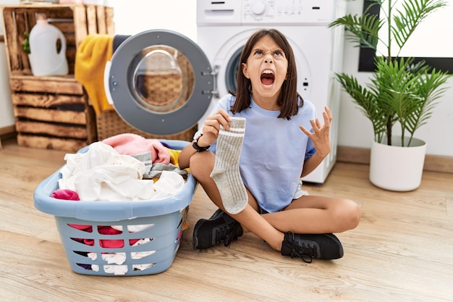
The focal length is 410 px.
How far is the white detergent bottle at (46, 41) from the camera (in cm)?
236.7
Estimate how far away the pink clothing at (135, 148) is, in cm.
148.9
